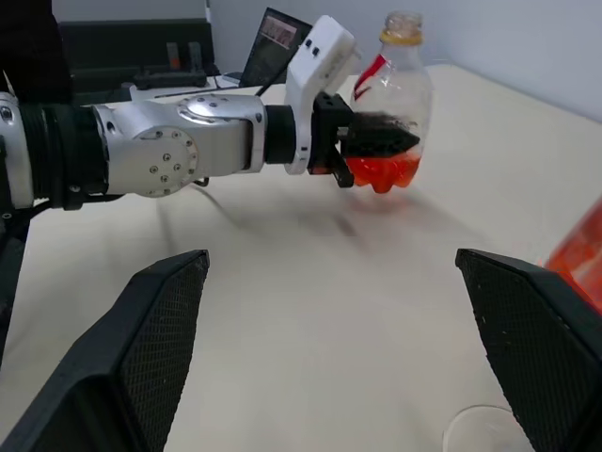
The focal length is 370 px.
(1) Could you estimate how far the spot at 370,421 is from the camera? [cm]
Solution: 21.7 centimeters
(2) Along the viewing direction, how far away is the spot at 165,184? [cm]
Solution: 27.0 centimeters
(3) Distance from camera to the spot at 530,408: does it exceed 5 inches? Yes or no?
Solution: No
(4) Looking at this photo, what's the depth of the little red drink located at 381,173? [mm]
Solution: 351 millimeters
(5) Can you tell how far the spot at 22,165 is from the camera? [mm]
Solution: 215 millimeters
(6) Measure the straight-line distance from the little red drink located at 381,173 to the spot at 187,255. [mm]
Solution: 284 millimeters
